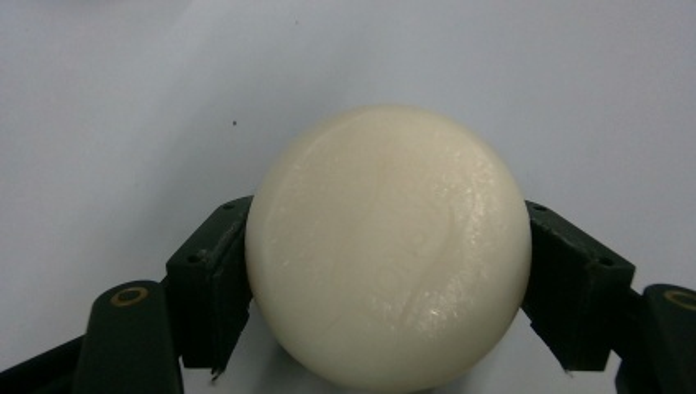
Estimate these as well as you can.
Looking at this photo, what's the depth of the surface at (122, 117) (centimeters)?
Around 12.5 cm.
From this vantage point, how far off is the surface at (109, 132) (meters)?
Around 0.124 m.
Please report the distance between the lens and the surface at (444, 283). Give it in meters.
Around 0.069 m.
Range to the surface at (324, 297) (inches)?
Around 2.8 in.
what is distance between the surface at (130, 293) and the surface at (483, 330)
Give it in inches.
Around 2.7 in.
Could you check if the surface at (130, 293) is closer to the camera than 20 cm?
Yes.
